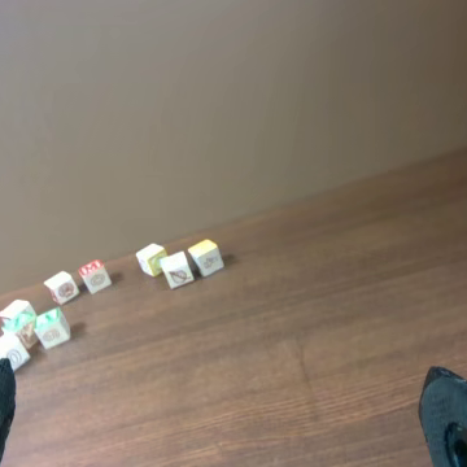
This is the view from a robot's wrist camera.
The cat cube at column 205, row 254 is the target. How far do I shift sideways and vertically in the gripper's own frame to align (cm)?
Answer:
The sideways and vertical offset from the gripper's axis to the cat cube at column 205, row 254 is 1.8 centimetres to the left and 16.8 centimetres down.
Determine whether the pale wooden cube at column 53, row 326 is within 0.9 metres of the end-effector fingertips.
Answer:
yes
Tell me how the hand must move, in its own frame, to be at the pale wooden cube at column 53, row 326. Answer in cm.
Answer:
The TCP reaches the pale wooden cube at column 53, row 326 after a tool-frame translation of 18.7 centimetres to the left, 22.1 centimetres down and 31.2 centimetres forward.
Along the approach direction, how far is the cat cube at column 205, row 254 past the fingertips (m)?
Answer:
In the pointing direction, the distance still to close between the jaws and the cat cube at column 205, row 254 is 0.386 metres.
